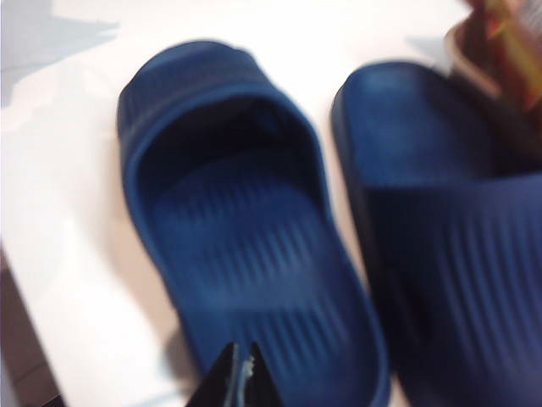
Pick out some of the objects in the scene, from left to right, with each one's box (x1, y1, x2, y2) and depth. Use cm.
blue slide sandal: [118, 42, 389, 407], 23.0 cm
blue slide sandal: [332, 62, 542, 407], 15.9 cm
red yellow snack packet: [469, 0, 542, 134], 21.1 cm

